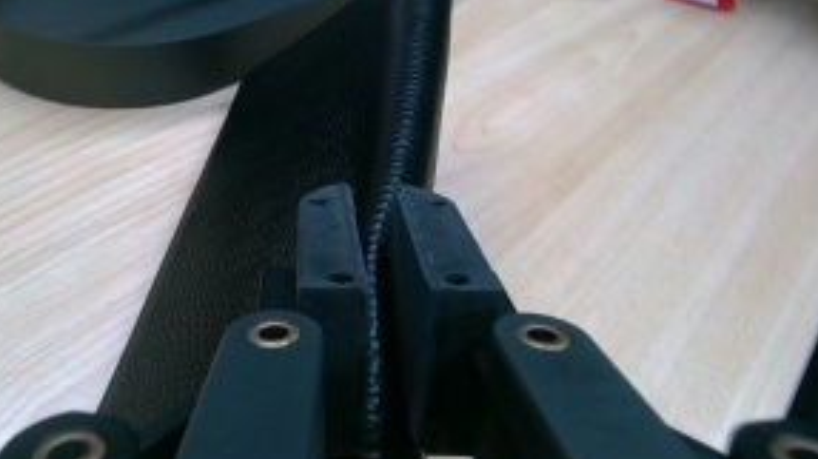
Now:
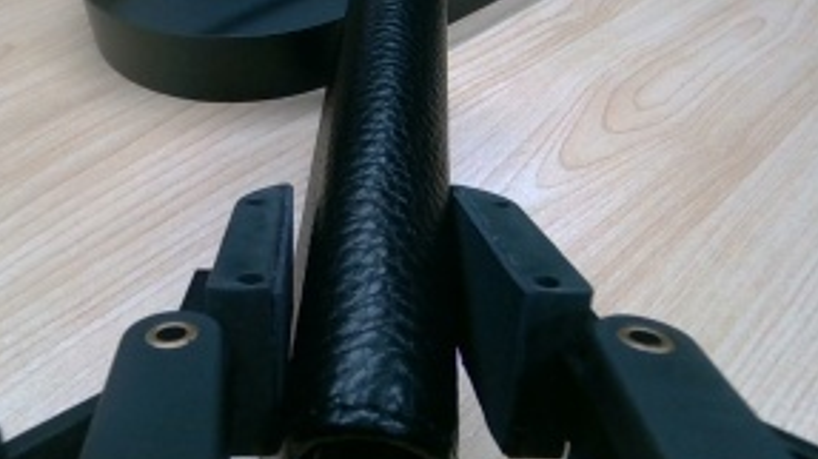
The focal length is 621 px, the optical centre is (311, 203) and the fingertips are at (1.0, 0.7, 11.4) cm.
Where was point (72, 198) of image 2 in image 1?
out of view
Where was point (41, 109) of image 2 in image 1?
out of view
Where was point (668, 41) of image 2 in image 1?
[516, 73]
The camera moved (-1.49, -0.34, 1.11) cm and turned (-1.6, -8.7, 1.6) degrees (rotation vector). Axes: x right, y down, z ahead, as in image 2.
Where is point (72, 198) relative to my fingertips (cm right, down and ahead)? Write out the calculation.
Match in image 1: out of view, so can't triangulate
Depth ≈ 22.1 cm
Right of the camera = (x - centre x) · depth / focal length = (72 - 311) · 22.1 / 621 = -8.5 cm
Down from the camera = (y - centre y) · depth / focal length = (198 - 203) · 22.1 / 621 = -0.2 cm
From the fingertips = (right, down, depth) - fingertips = (-8.5, -0.2, 22.1) - (1.0, 0.7, 11.4) = (-9.5, -0.9, 10.7) cm
Between the fingers? no
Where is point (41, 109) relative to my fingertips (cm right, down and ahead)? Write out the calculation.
Match in image 1: out of view, so can't triangulate
Depth ≈ 25.7 cm
Right of the camera = (x - centre x) · depth / focal length = (41 - 311) · 25.7 / 621 = -11.2 cm
Down from the camera = (y - centre y) · depth / focal length = (109 - 203) · 25.7 / 621 = -3.9 cm
From the fingertips = (right, down, depth) - fingertips = (-11.2, -3.9, 25.7) - (1.0, 0.7, 11.4) = (-12.2, -4.6, 14.3) cm
Between the fingers? no
